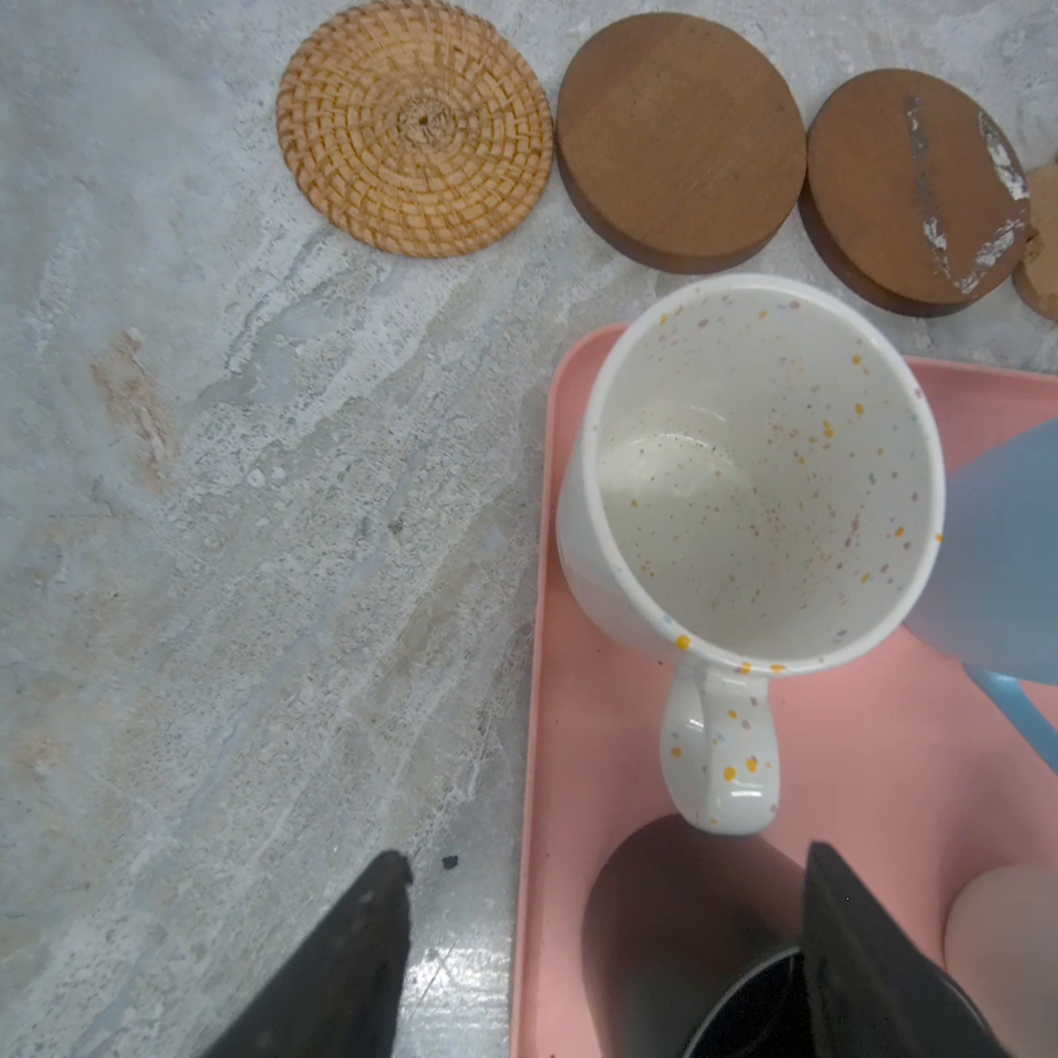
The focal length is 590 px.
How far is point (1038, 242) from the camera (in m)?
0.28
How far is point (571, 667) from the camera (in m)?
0.21
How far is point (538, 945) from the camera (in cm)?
19.9
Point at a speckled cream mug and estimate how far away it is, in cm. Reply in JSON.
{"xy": [753, 487], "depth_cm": 22.8}
